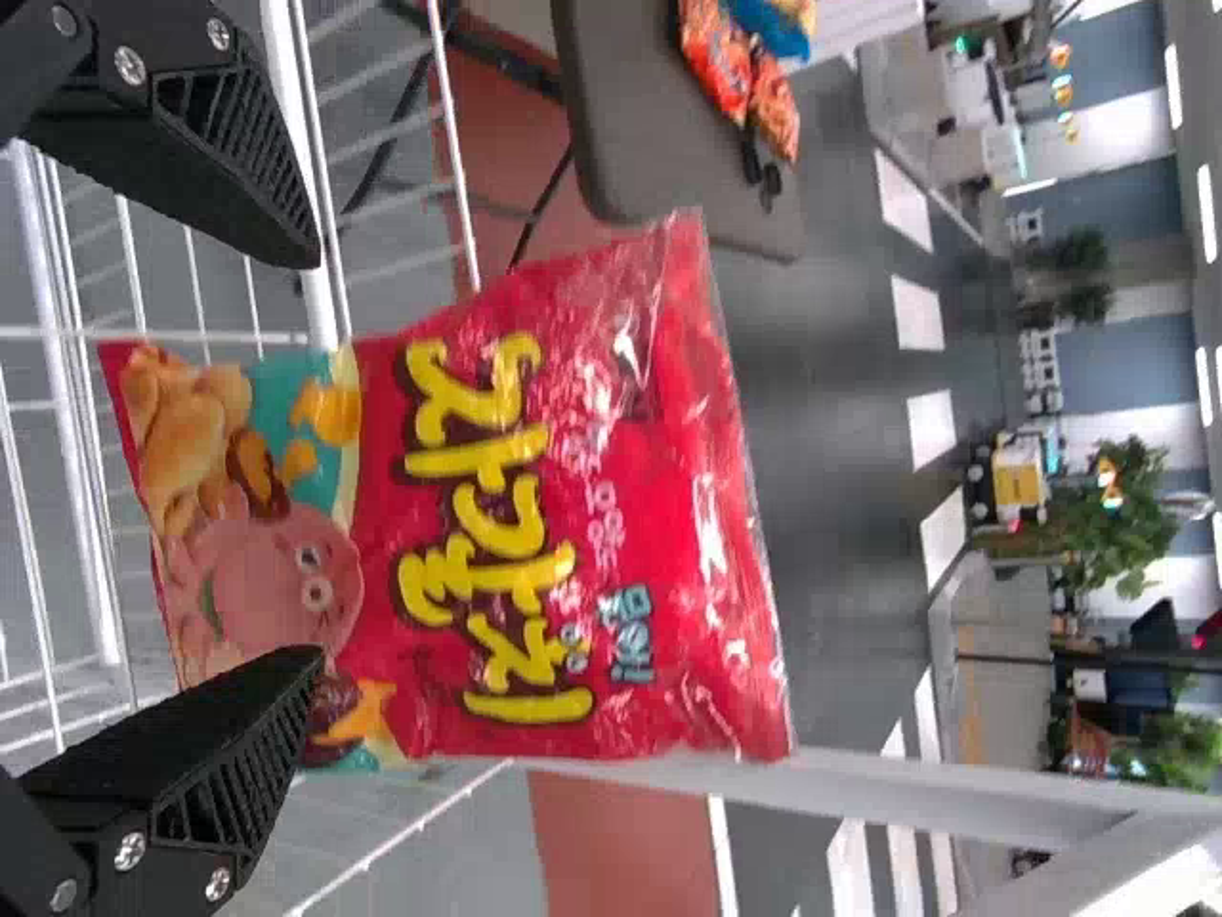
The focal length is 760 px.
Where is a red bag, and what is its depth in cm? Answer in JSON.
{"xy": [493, 501], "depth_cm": 22.7}
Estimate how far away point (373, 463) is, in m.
0.236
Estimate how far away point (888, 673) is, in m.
4.446
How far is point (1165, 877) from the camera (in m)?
0.172
